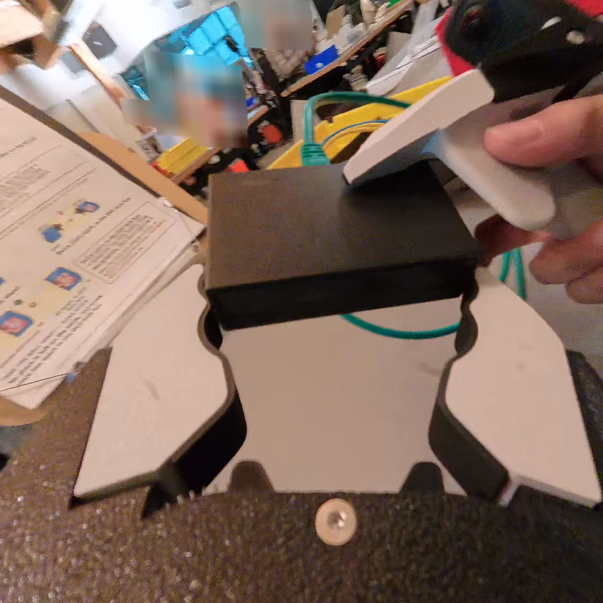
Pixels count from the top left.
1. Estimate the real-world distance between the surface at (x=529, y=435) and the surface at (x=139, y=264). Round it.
46 centimeters.
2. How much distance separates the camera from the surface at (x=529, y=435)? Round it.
6 centimeters.
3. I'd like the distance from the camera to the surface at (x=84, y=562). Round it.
5 centimeters.
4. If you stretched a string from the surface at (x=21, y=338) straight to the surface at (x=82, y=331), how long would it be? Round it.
5 centimeters.
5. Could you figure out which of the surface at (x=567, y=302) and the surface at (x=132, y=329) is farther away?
The surface at (x=567, y=302).
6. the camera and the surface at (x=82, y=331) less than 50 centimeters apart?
Yes.
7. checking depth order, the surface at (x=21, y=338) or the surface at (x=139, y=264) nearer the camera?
The surface at (x=21, y=338).
